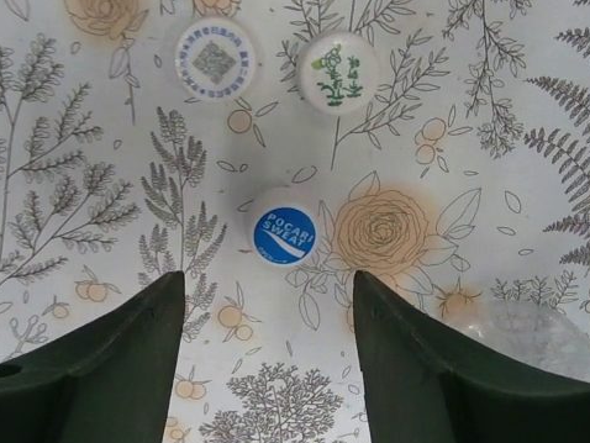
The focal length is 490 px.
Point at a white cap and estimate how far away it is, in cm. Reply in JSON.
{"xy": [215, 51], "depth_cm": 16.6}
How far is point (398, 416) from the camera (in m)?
0.095
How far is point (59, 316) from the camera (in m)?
0.218
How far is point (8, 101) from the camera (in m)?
0.181
